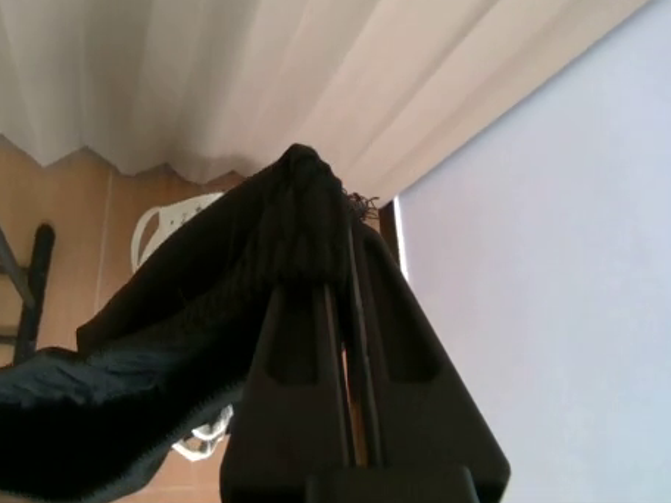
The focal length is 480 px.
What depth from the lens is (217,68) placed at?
95.5 cm

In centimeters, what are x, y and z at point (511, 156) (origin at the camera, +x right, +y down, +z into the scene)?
(38.6, -20.9, 108.9)

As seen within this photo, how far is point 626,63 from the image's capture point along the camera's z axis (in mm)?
886

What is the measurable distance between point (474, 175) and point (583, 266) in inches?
14.18

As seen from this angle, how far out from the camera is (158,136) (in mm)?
1144

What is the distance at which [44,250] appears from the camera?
1.073 m

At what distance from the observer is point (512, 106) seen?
1092 mm

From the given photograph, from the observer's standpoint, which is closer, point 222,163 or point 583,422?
point 583,422

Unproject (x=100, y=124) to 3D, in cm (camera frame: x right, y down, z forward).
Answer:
(-55.9, -30.3, 109.4)

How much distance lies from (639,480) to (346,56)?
2.852 feet

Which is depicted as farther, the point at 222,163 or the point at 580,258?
the point at 222,163

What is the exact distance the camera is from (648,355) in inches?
31.65

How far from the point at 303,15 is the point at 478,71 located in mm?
377

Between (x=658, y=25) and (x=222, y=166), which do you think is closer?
(x=658, y=25)

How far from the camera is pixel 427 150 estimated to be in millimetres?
1243

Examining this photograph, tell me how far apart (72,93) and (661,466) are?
1.288 metres

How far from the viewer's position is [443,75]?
981 millimetres

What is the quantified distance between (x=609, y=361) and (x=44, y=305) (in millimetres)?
1157

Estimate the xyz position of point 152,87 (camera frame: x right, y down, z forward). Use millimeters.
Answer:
(-393, -351, 994)

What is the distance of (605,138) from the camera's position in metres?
0.908

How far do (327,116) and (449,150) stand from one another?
1.134 feet
